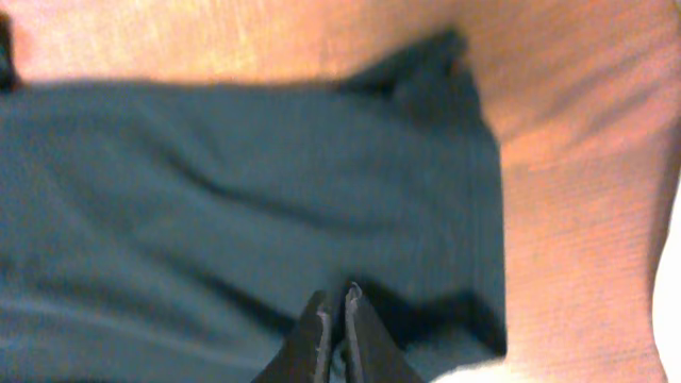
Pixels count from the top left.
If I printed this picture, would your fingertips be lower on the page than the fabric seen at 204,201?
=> yes
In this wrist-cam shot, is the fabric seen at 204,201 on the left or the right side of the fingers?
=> left
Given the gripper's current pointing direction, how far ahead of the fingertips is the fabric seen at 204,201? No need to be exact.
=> roughly 6 in
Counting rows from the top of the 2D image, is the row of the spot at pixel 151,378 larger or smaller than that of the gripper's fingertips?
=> larger
